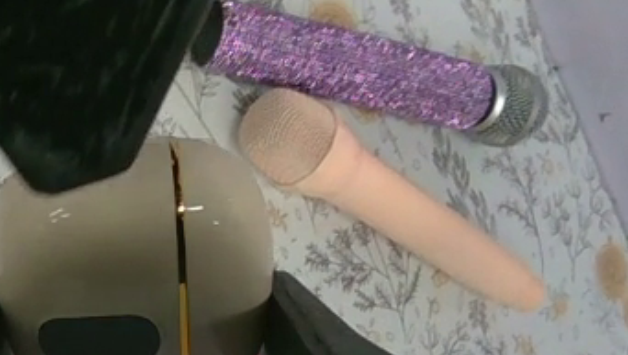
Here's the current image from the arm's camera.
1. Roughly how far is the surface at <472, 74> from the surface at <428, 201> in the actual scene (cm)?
8 cm.
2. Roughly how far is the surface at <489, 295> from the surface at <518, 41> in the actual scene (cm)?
18 cm.
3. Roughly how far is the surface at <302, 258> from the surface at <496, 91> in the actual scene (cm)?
15 cm.
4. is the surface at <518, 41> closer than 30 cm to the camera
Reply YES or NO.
NO.
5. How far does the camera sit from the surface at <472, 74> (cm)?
49 cm.
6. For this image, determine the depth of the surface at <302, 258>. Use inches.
17 in.
